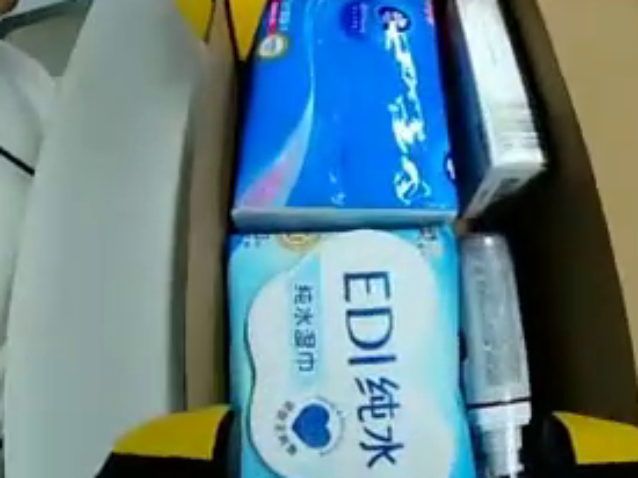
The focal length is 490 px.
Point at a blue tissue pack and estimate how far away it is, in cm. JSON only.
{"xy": [344, 147], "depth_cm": 20.9}
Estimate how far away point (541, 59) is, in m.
0.214
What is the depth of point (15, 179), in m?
0.255
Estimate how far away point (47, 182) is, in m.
0.246
